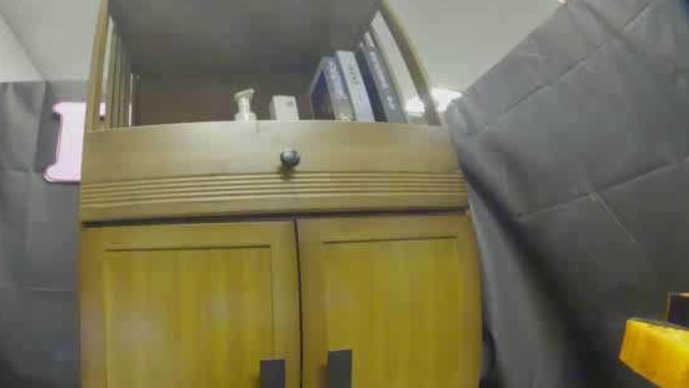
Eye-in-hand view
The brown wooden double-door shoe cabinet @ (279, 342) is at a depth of 489 mm.
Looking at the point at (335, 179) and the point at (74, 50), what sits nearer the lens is the point at (335, 179).
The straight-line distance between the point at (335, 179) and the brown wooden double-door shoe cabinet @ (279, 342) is 264 mm.
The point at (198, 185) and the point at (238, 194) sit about 56 mm from each other.
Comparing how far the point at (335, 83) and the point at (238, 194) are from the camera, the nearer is the point at (238, 194).
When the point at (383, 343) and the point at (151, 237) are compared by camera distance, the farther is the point at (383, 343).
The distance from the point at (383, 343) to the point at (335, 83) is 596 mm.
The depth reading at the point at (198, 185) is 507 mm.
